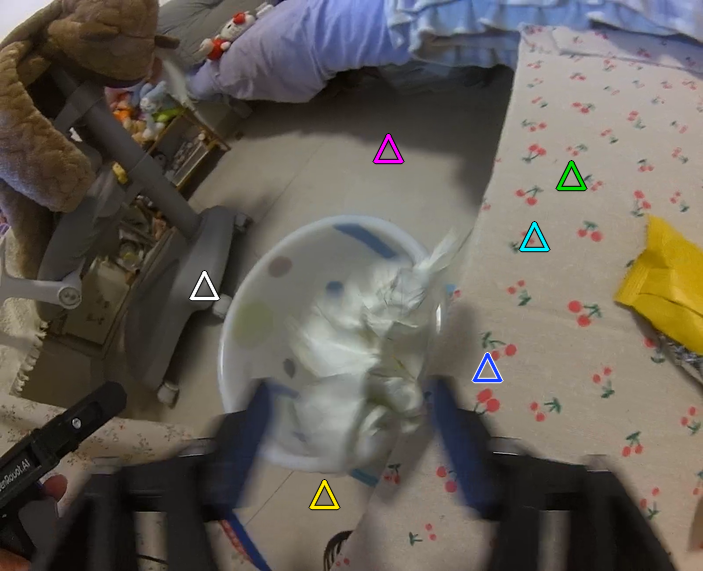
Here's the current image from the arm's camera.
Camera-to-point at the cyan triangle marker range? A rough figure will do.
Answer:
0.16 meters
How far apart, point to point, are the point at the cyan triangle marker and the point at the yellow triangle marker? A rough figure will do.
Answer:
0.54 meters
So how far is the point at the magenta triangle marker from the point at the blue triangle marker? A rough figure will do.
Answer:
0.79 meters
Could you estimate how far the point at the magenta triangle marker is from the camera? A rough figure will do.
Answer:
0.80 meters
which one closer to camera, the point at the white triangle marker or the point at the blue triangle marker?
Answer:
The point at the blue triangle marker
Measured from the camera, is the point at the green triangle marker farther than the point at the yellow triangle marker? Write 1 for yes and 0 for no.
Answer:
0
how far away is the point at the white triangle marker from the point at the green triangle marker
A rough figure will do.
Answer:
0.83 meters
